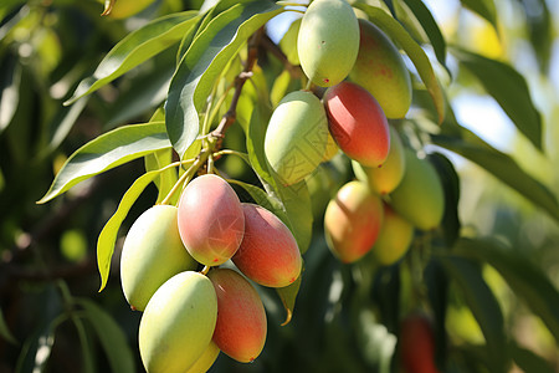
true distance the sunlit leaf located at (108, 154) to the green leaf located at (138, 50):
11.1 cm
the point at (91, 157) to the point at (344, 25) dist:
24.7 cm
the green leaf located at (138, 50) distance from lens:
91.5 cm
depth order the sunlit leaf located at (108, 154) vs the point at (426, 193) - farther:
the point at (426, 193)
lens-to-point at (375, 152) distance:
83.8 cm
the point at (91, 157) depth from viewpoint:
86.6 cm
